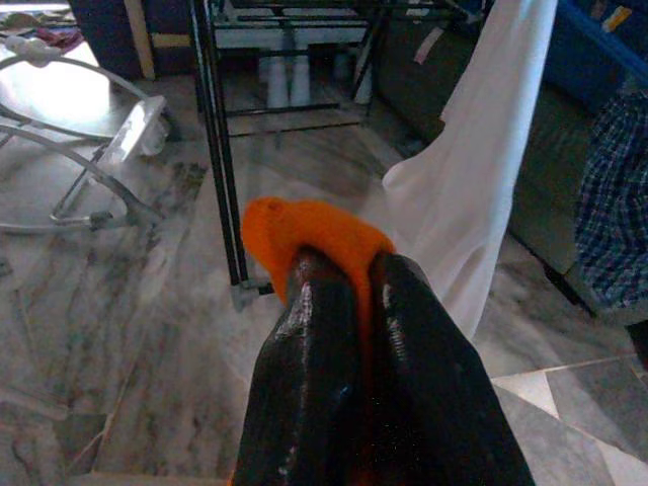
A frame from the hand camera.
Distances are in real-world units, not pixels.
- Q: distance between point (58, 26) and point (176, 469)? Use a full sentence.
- The direct distance between point (58, 26) and point (176, 469) works out to 178.6 cm.
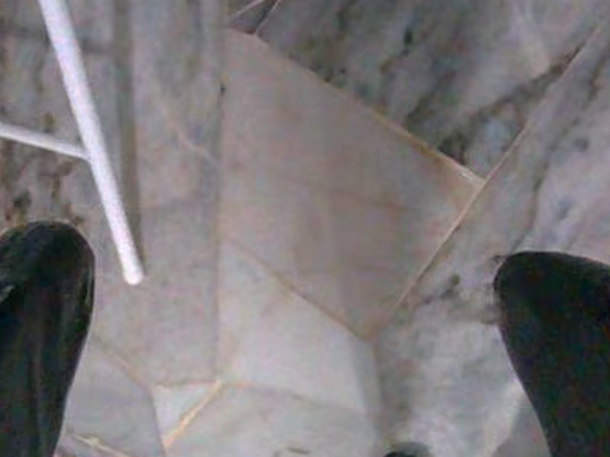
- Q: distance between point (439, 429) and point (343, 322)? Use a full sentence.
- The direct distance between point (439, 429) and point (343, 322) works out to 13.7 cm.
